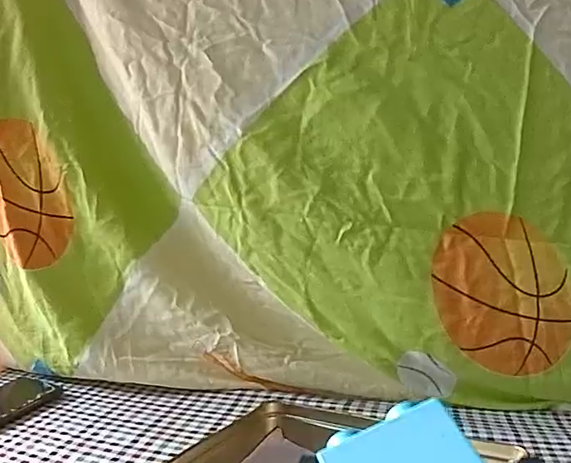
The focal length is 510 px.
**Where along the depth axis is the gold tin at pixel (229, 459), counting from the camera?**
12.7 inches

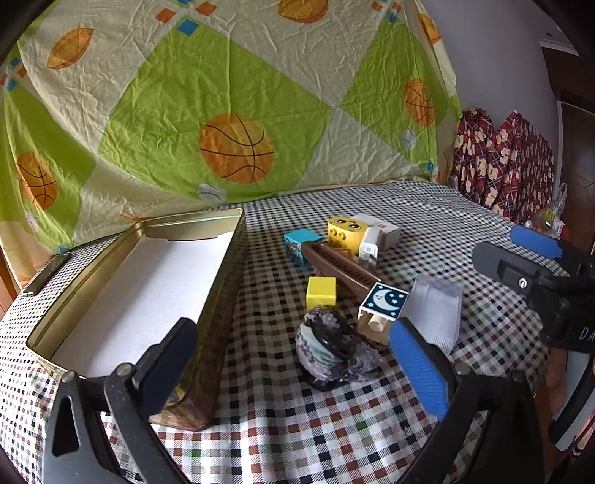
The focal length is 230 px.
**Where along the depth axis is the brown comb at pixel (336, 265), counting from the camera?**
8.9 inches

